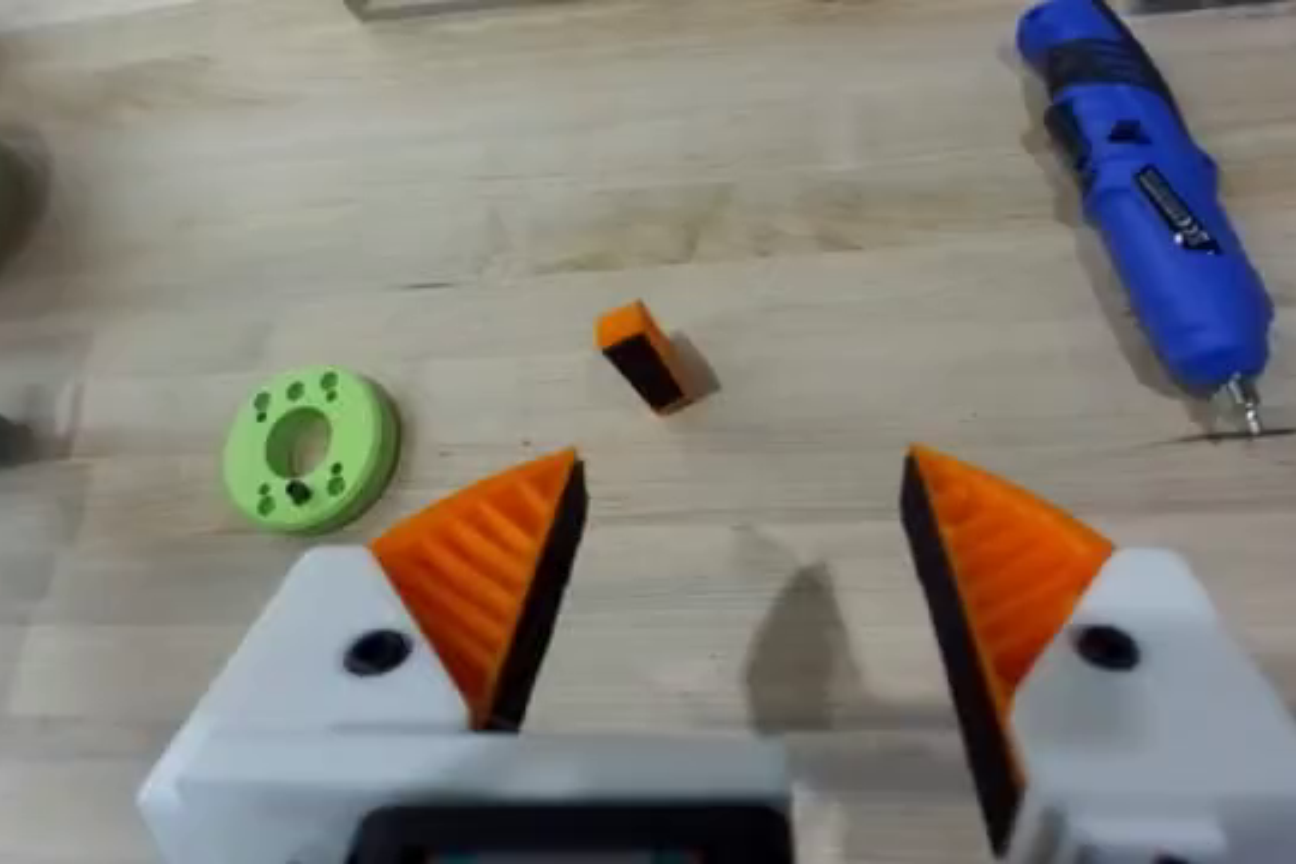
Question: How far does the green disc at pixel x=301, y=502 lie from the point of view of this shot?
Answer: The green disc at pixel x=301, y=502 sits about 431 mm away.

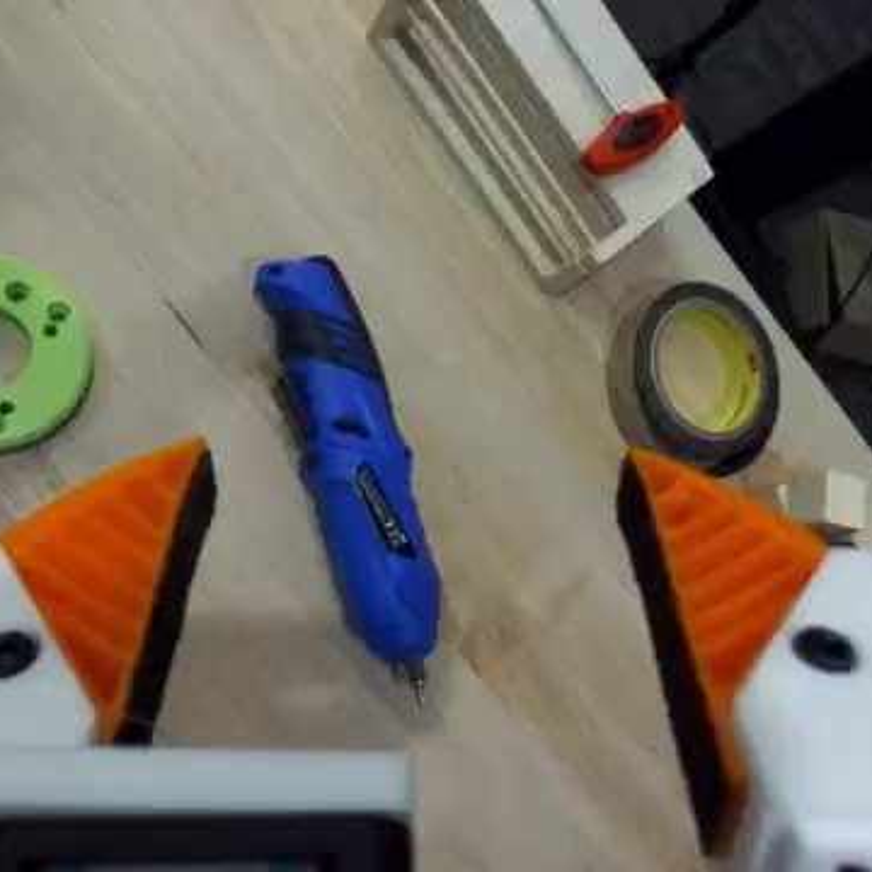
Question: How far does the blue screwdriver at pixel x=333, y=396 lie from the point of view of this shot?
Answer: The blue screwdriver at pixel x=333, y=396 sits about 422 mm away.

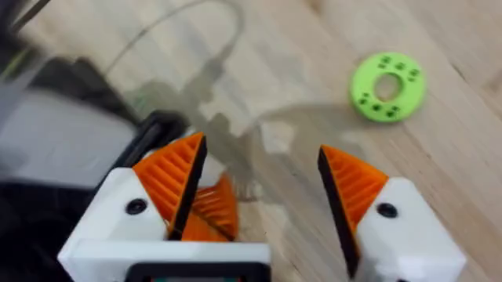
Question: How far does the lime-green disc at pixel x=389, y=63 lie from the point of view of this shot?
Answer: The lime-green disc at pixel x=389, y=63 sits about 359 mm away.

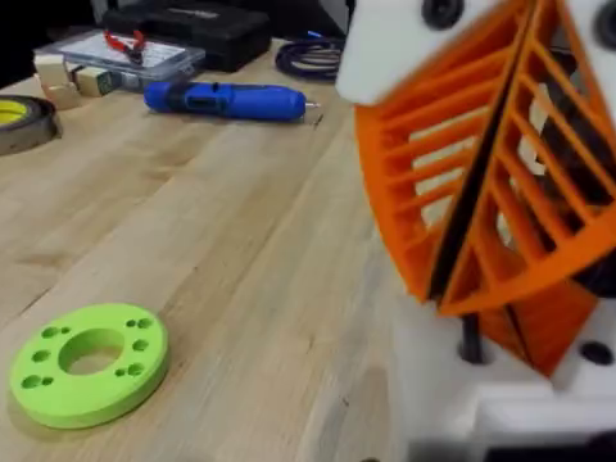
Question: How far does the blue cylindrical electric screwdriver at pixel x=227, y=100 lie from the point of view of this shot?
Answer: The blue cylindrical electric screwdriver at pixel x=227, y=100 sits about 602 mm away.

